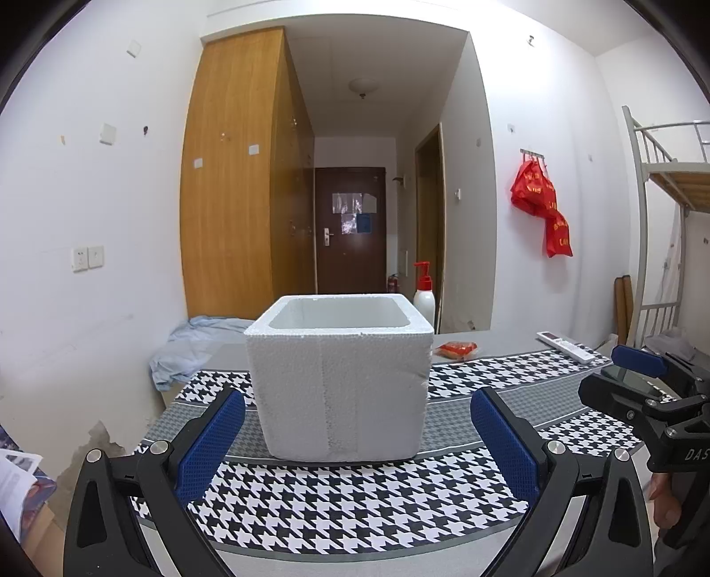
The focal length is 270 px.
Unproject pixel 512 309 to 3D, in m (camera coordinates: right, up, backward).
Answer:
(0.953, -0.007, -1.487)

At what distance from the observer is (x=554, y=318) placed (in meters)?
1.520

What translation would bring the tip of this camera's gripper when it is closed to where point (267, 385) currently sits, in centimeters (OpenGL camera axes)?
(-8.7, -4.1, -11.9)

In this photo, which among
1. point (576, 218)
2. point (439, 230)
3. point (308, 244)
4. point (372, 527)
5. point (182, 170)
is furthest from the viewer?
point (308, 244)

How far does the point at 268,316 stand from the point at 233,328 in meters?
1.252

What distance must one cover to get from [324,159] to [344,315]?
3.948 m

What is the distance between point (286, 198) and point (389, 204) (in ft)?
7.725

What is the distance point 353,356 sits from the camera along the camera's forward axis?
0.792ft

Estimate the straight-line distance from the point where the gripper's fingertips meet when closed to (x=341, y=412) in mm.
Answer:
145

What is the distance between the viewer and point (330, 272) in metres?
4.035

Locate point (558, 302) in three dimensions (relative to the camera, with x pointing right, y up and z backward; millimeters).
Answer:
(1377, 44, -1495)

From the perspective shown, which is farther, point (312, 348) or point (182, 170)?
point (182, 170)

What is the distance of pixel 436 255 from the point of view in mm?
2868

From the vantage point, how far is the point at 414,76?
1.787 metres

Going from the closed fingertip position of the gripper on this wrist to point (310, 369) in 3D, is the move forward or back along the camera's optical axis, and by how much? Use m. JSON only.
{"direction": "forward", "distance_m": 0.114}

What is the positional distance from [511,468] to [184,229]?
1767mm

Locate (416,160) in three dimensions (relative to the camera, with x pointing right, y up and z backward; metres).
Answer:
(0.660, 1.641, -2.651)

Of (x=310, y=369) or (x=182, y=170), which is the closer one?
(x=310, y=369)

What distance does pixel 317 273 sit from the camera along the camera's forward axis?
4025 millimetres

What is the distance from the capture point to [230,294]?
1480 mm

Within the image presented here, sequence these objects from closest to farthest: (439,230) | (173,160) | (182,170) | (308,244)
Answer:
(173,160) → (182,170) → (439,230) → (308,244)

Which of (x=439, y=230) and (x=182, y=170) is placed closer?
(x=182, y=170)

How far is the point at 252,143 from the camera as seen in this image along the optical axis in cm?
126.3

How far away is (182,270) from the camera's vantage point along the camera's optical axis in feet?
4.644

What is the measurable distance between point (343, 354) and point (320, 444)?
4.50 inches

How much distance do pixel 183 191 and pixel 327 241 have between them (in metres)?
2.713

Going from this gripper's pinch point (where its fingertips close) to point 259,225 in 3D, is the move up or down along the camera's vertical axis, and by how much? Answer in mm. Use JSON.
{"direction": "up", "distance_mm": 492}
